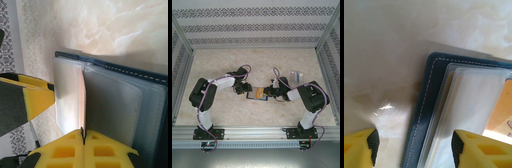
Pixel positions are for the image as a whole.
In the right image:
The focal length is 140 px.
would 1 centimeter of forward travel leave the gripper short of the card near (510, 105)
yes
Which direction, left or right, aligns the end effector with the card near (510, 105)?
right
